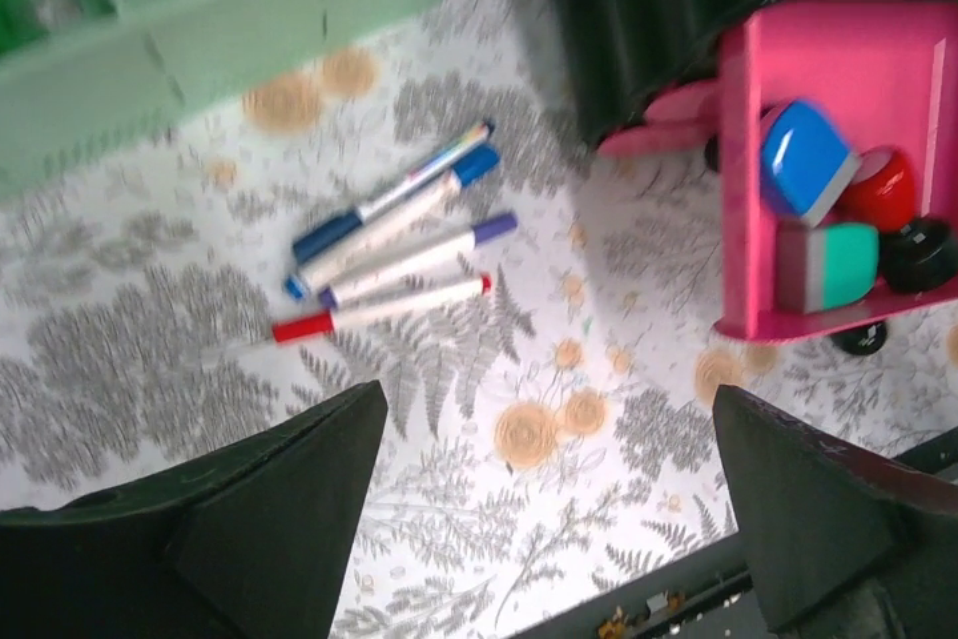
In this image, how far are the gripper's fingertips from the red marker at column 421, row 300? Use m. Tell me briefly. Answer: 0.197 m away.
